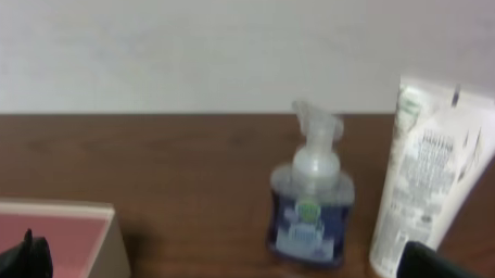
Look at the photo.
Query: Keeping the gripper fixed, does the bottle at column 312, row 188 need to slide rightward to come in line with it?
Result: No
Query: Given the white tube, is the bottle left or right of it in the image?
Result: left
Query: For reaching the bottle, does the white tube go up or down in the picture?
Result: down
